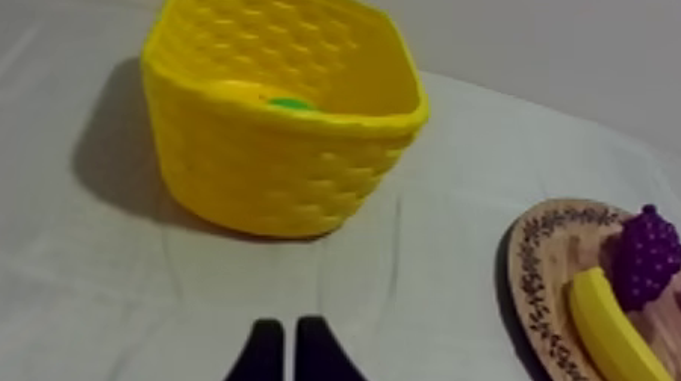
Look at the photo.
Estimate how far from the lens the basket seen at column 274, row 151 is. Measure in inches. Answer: 13.5 in
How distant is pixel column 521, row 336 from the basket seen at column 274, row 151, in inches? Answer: 9.0 in
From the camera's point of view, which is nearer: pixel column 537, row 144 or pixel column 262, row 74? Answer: pixel column 262, row 74
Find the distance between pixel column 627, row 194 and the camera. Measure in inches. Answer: 25.6 in
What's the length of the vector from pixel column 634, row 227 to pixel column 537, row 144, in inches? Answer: 7.7 in
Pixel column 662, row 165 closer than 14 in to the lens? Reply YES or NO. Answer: NO
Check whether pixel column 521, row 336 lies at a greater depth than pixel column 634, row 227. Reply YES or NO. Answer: NO
